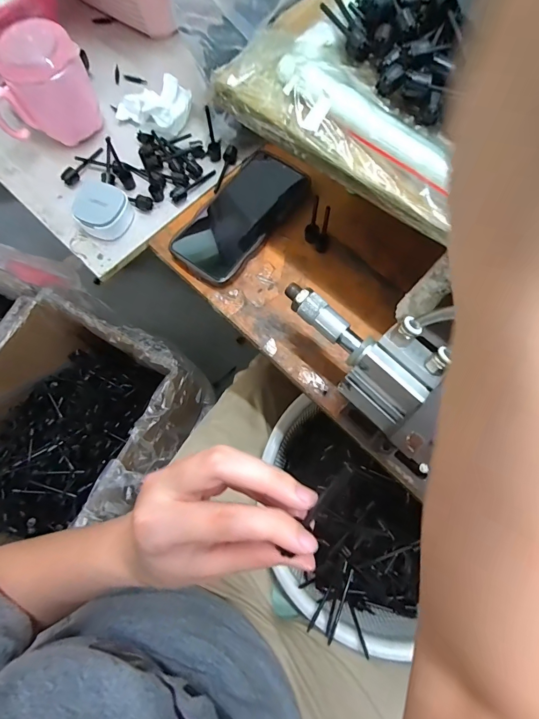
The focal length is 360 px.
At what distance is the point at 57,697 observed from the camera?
7.67 inches

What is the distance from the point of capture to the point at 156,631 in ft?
1.09

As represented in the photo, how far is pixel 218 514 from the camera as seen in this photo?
173 mm

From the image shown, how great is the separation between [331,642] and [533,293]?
0.49 m

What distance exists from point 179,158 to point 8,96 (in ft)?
0.57

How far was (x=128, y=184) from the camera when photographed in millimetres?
419

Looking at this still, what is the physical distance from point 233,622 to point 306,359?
0.910 feet

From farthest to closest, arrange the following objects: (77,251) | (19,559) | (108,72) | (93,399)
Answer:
(93,399), (108,72), (77,251), (19,559)

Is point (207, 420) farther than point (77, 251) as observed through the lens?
Yes

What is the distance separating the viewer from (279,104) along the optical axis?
0.899 feet

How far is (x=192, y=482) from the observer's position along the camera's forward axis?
7.09 inches

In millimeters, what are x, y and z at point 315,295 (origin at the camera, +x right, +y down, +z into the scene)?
(38, -53, 301)

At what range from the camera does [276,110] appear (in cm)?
27.5

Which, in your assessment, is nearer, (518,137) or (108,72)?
(518,137)

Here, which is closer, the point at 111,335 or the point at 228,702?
the point at 228,702

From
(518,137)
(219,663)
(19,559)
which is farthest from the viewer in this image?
(219,663)

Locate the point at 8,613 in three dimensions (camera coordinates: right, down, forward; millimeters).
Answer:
(-174, 169, 243)

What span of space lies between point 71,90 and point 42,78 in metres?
0.03

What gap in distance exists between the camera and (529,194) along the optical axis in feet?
0.24

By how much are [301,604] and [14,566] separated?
32.2 centimetres

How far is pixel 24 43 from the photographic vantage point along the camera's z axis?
1.174 ft

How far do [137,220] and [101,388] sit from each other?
0.49 meters

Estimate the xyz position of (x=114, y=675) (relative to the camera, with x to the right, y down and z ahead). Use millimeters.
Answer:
(-92, 187, 215)
